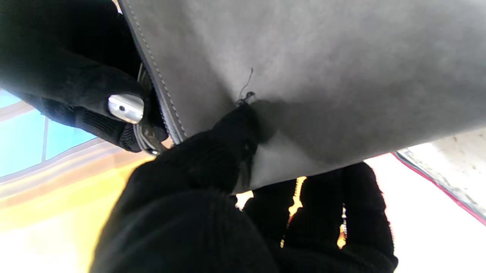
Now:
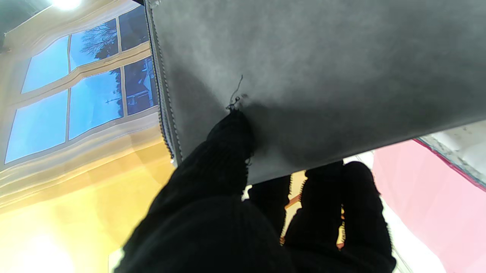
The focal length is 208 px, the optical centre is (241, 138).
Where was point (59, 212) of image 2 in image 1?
[32, 241]
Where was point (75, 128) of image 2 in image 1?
[53, 147]
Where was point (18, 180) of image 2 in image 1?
out of view
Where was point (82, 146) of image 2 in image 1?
[60, 167]
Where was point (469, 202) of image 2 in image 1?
[474, 241]
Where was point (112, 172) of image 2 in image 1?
[93, 195]
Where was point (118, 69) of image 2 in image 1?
hidden
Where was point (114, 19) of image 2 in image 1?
hidden
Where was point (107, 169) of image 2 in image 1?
[87, 192]
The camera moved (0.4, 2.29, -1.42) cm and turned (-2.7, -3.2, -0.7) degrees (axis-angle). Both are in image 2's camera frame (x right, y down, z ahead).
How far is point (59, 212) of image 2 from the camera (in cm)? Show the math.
Match in image 1: (32, 241)
Lens distortion: too large to triangulate
Estimated depth ≈ 54.1 cm
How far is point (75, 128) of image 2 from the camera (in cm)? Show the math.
Match in image 1: (53, 147)
Lens distortion: small
With the camera's turn undone = (53, 147) rotated by (2.7, 3.2, 0.7) degrees = (73, 135)
Disparity in y = 135 - 128 = 7 px, too small to triangulate
Estimated depth ≈ 63.0 cm
